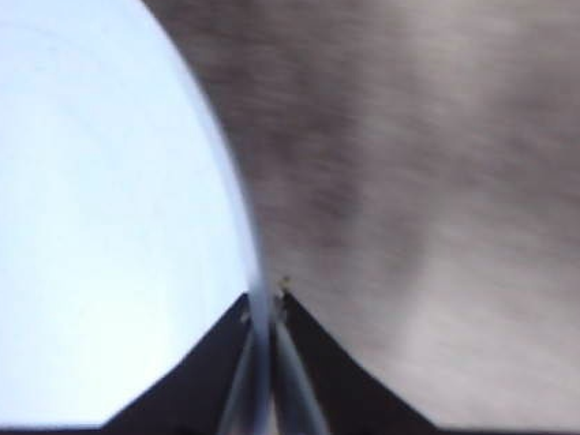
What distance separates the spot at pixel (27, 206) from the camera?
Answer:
The distance between the camera and the spot at pixel (27, 206) comes out to 17.3cm.
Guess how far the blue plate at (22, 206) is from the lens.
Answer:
Measured from the camera, the blue plate at (22, 206) is 17.3cm away.
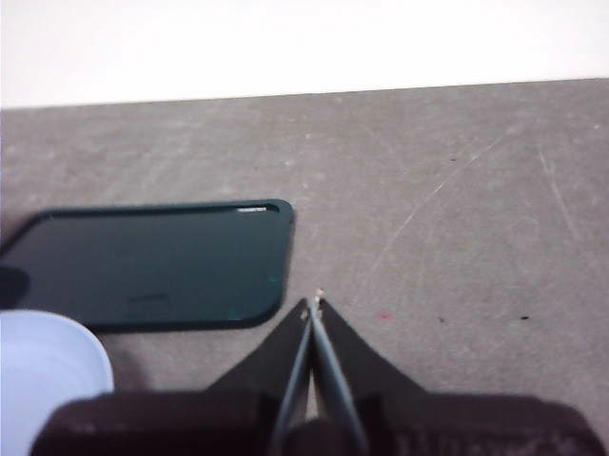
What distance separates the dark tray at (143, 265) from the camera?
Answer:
The distance between the camera and the dark tray at (143, 265) comes out to 34.4cm.
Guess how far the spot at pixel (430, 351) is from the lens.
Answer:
Measured from the camera, the spot at pixel (430, 351) is 26.1cm away.
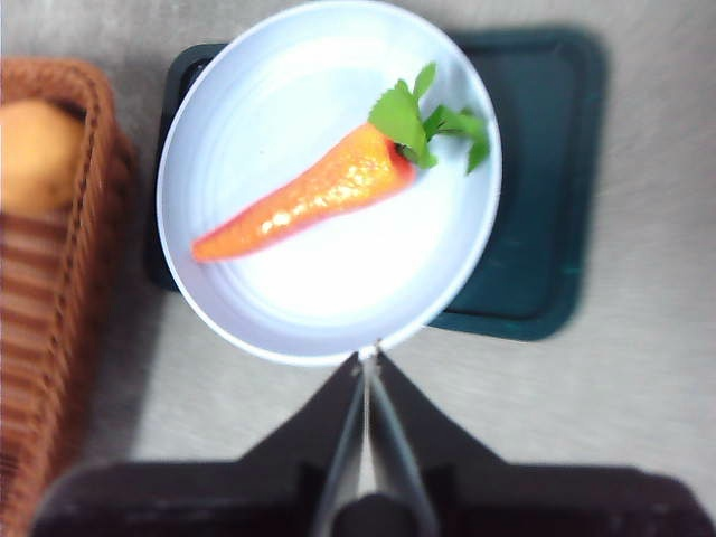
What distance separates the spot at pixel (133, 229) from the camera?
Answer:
The distance between the camera and the spot at pixel (133, 229) comes out to 33.8cm.
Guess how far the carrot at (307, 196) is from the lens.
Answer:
Measured from the camera, the carrot at (307, 196) is 26.2cm away.
